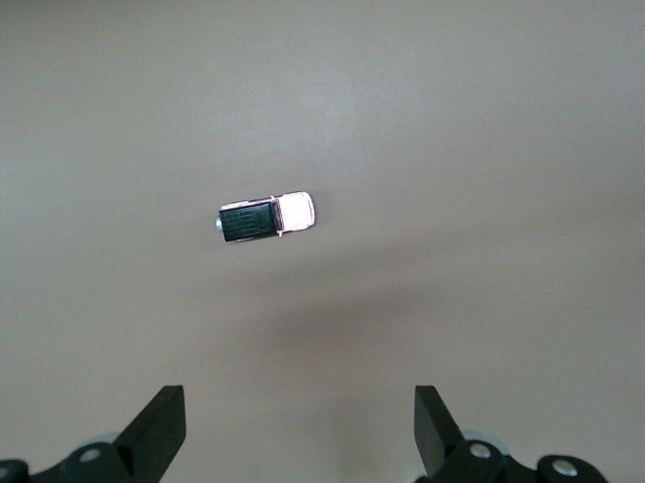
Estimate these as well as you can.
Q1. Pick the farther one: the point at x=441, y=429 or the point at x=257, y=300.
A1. point at x=257, y=300

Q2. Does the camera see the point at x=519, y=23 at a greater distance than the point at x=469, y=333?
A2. no

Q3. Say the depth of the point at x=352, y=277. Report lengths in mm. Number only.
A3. 568

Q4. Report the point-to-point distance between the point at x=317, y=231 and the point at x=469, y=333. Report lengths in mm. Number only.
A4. 272

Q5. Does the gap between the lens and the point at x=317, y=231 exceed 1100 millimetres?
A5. no

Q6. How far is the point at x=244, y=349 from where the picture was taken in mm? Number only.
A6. 589

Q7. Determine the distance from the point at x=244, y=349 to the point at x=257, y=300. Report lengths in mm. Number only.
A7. 81

